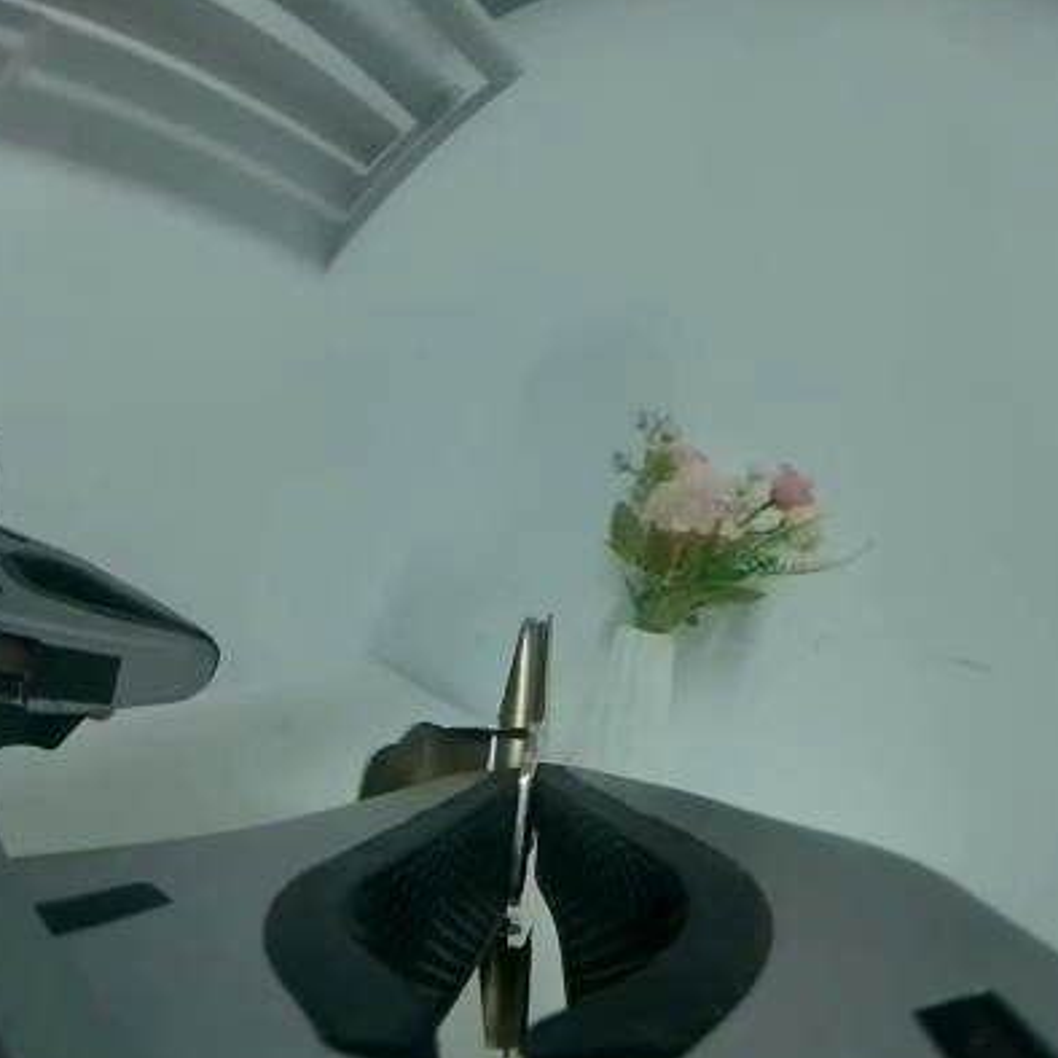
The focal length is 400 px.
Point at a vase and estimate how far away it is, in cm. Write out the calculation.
Location: (621, 739)
Edge pixels: (592, 693), (670, 710)
Size in pixels = √((670 - 592)² + (710 - 693)²) = 80 px
Actual size ≈ 6.5 cm
Depth = focal length · actual size / size in pixels = 400 · 6.5 / 80 = 32.5 cm
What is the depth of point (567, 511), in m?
0.478
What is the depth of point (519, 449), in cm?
51.6
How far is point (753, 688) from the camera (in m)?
0.364
